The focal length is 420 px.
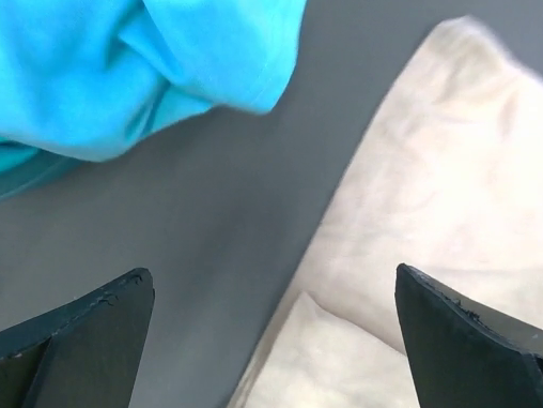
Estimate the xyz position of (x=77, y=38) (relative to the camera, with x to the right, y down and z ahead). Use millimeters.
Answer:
(-64, -54, 138)

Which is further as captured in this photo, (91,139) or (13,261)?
(13,261)

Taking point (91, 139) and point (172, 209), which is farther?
point (172, 209)

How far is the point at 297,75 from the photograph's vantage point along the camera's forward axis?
0.925ft

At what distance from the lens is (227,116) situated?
0.889ft

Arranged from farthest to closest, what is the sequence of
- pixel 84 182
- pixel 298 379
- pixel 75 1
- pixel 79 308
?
pixel 84 182 > pixel 298 379 > pixel 75 1 > pixel 79 308

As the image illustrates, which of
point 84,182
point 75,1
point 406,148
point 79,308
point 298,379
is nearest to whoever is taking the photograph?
point 79,308

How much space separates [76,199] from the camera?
0.250m

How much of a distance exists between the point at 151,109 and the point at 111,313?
0.084 m

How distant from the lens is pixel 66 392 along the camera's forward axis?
3.41 inches

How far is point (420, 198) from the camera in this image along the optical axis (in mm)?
266

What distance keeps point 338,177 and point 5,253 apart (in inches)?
8.05

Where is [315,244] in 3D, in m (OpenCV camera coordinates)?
(0.027, 0.025, 0.255)

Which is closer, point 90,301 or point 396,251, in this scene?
point 90,301

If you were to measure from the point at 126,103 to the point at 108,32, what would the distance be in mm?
23

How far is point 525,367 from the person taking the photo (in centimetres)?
7.0

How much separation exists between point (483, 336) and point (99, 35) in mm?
143

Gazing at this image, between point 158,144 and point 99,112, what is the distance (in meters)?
0.117

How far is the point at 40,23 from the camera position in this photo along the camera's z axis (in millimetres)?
130

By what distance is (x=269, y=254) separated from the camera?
0.826ft

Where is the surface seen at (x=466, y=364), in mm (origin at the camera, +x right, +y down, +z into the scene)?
(44, 36, 92)

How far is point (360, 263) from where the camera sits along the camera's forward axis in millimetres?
253

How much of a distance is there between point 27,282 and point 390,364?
0.709 feet
